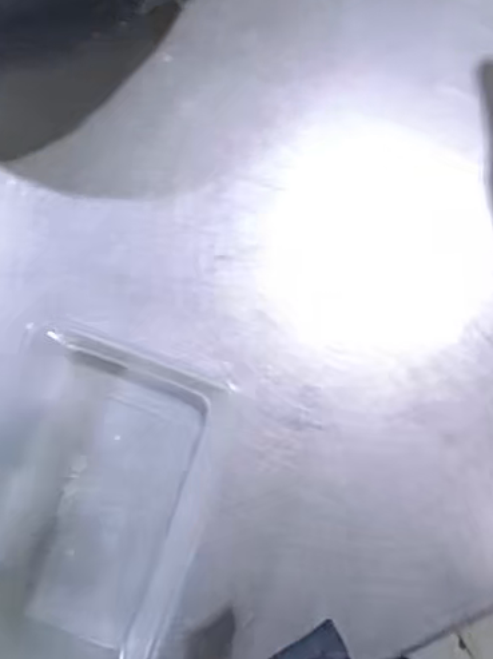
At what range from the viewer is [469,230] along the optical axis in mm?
488

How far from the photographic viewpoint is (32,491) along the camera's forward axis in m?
0.460

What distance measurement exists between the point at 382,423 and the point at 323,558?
81 mm

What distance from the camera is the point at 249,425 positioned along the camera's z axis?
1.542 feet

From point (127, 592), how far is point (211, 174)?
238 millimetres

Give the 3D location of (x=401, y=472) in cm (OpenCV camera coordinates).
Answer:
(8.5, 7.8, 47.9)

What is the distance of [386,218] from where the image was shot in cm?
48.6

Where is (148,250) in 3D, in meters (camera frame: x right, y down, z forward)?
(-0.057, -0.046, 0.469)

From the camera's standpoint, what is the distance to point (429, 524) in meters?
0.477

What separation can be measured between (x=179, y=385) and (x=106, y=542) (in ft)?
0.310

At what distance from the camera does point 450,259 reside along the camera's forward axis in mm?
487

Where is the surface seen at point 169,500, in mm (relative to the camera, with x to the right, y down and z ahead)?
(-44, 94, 463)

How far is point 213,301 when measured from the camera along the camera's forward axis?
0.471 meters

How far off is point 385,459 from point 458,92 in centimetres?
21.7

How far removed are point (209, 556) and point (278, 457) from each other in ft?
0.215

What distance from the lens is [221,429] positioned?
0.467m

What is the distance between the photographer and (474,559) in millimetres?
473

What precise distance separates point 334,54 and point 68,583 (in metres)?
0.342
